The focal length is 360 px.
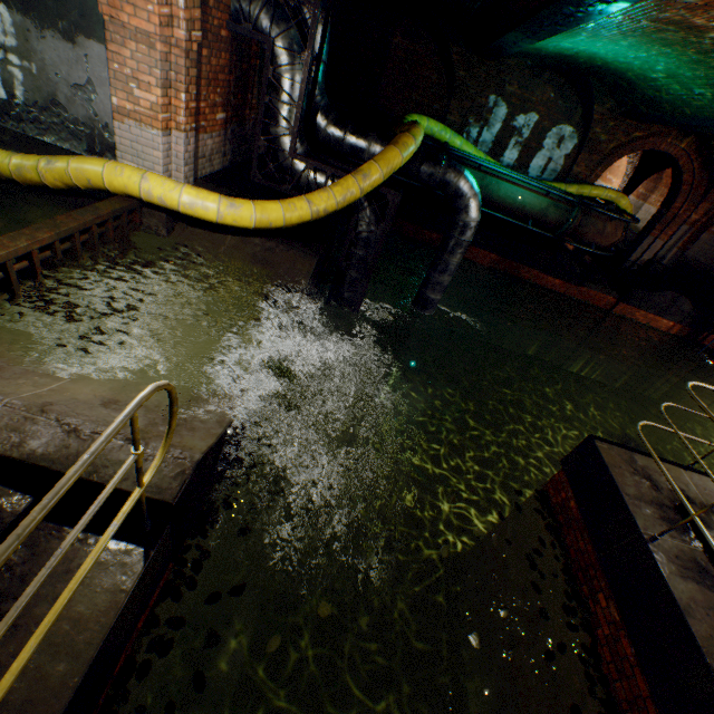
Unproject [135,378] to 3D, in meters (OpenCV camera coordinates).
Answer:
(-2.19, 0.21, 3.53)

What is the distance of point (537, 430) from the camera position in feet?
45.1

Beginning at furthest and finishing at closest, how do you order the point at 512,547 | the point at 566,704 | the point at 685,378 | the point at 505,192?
the point at 685,378
the point at 505,192
the point at 512,547
the point at 566,704

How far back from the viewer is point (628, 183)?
58.0ft

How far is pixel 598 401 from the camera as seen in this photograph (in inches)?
619

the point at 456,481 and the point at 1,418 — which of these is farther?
the point at 456,481

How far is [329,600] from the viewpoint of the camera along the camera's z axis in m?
7.06

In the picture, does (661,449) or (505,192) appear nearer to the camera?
(505,192)

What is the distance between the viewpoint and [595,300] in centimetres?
1411

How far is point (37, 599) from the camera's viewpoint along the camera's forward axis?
6.89 ft

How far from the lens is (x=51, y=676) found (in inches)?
74.7

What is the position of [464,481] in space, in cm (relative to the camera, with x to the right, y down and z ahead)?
(319, 368, 1057)

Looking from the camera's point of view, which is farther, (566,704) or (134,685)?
(566,704)

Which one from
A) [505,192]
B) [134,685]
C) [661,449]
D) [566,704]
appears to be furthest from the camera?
[661,449]

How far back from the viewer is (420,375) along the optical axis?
13.9m

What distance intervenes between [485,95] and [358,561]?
14998 mm

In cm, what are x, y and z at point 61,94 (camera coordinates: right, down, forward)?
(-440, -392, 532)

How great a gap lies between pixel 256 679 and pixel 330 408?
625 centimetres

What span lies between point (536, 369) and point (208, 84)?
15.2 meters

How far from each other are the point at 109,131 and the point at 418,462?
10.1 meters

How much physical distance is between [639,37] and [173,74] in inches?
293

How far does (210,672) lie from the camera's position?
18.0 feet

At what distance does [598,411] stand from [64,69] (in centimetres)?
1902
